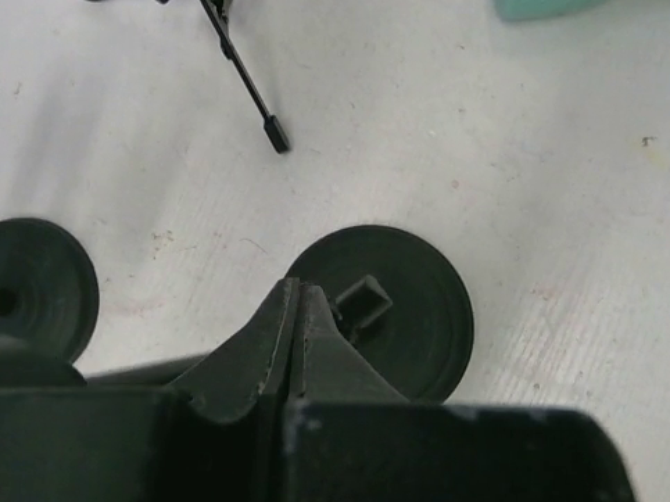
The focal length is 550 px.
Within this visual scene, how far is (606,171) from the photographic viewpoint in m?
0.306

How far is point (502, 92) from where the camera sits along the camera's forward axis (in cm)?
31.6

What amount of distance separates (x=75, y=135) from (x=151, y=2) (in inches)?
4.05

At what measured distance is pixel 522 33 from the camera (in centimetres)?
31.5

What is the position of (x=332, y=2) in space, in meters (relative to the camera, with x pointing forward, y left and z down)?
(0.333, 0.002, -0.155)

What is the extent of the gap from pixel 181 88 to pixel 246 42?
5.2cm

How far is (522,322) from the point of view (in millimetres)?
312

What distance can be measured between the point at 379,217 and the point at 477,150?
0.069m

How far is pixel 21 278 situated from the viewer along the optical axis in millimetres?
344

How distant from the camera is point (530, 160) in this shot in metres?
0.313

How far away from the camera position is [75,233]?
0.358 m

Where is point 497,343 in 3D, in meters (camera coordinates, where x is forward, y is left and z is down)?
(0.314, -0.092, 0.052)

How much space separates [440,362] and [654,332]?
11.7 cm

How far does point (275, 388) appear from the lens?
0.259ft

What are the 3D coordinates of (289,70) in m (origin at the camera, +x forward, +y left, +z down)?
(0.336, 0.029, -0.113)

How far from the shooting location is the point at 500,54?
0.316 m

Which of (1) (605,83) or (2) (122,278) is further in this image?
(2) (122,278)

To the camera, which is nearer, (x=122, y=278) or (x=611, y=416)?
(x=611, y=416)

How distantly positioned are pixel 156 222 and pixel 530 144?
23.4 cm

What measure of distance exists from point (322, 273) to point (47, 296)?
0.178 metres

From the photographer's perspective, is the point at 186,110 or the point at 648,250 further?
the point at 186,110
